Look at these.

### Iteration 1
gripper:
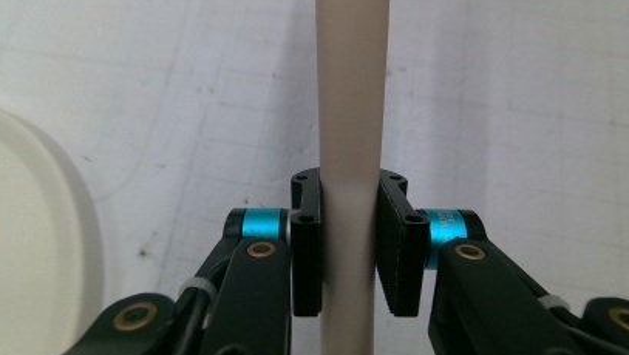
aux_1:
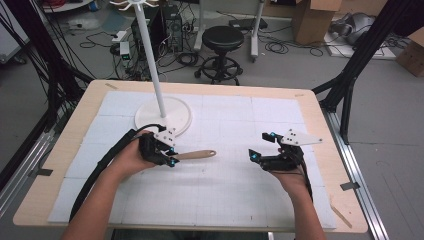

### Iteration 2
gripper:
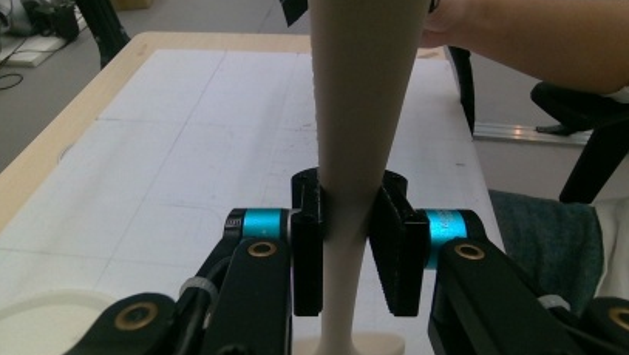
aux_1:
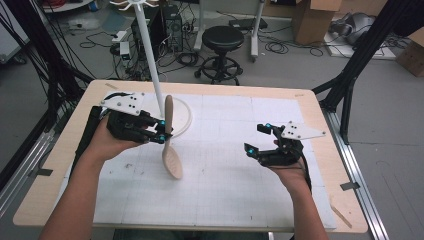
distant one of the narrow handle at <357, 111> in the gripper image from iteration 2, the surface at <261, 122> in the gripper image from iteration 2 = The surface at <261, 122> in the gripper image from iteration 2
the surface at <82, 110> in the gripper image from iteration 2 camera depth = 496 mm
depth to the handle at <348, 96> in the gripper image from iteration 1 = 76 mm
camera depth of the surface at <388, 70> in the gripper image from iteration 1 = 175 mm
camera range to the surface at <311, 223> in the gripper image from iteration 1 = 75 mm
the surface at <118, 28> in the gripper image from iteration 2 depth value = 1243 mm
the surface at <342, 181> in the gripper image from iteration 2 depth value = 86 mm
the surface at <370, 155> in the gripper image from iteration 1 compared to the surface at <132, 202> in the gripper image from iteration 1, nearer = The surface at <370, 155> in the gripper image from iteration 1
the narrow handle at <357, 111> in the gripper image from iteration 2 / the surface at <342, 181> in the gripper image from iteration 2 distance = 21 mm
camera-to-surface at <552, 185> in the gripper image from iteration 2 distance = 1181 mm
